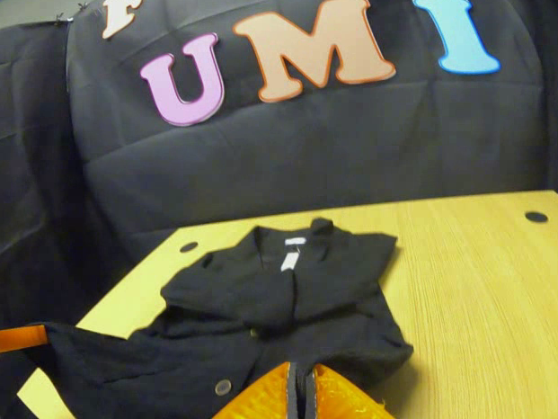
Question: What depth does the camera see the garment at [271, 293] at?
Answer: 15.7 inches.

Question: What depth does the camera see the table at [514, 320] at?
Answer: 9.8 inches.

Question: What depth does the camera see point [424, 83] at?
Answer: 24.1 inches.

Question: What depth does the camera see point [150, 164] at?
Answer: 37.6 inches.

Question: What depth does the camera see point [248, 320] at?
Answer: 13.9 inches.

